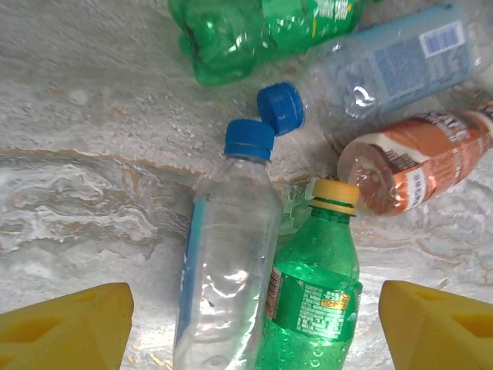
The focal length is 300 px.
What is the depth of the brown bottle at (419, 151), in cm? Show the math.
Real span ≈ 5.4 cm
Opposite edges: (407, 118), (436, 195)
Span in pixels = √((436 - 407)² + (195 - 118)²) = 82 px
Distance = focal length × real span / span in pixels = 300 × 5.4 / 82 = 19.8 cm
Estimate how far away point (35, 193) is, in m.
0.192
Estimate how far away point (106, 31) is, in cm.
19.8
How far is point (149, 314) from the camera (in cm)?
21.1
